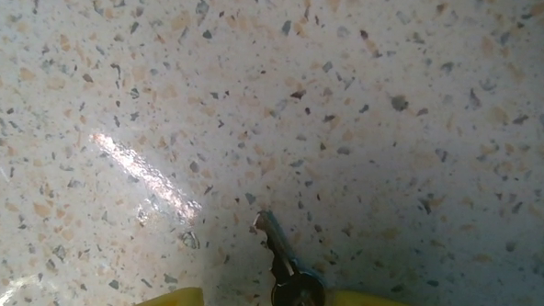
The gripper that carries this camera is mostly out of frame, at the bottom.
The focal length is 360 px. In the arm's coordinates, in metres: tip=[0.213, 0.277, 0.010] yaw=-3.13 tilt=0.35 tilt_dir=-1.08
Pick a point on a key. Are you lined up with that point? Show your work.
Key: at (295, 287)
Spot straight below the gripper: (269, 304)
Error right in the picture ≈ 0.007 m
Error up in the picture ≈ 0.006 m
Picture right, in the arm's axes = (cos(yaw), sin(yaw)) = (cos(-3.13), sin(-3.13)) = (-1.000, -0.012)
Picture up, in the arm's axes = (-sin(yaw), cos(yaw)) = (0.012, -1.000)
Move = error right × picture right + error up × picture up = 0.007 × (-1.000, -0.012) + 0.006 × (0.012, -1.000) = (-0.007, -0.006) m
New position = tip + move = (0.213, 0.277) + (-0.007, -0.006) = (0.206, 0.271) m
Distance to move = √((-0.007)² + (-0.006)²) = 0.009 m
Lined up (within 0.02 m)? 0.009 < 0.02, so yes
